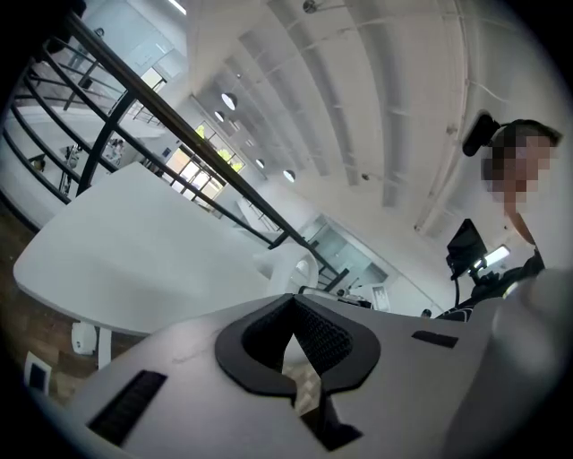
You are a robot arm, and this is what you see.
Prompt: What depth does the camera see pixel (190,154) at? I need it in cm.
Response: 526.6 cm

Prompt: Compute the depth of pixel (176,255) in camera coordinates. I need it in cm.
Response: 31.8 cm

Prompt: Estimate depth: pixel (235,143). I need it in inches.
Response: 238.3 in

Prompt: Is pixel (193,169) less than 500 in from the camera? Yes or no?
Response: Yes

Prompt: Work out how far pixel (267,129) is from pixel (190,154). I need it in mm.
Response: 3962 mm

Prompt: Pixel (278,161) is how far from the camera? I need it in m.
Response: 7.218 m

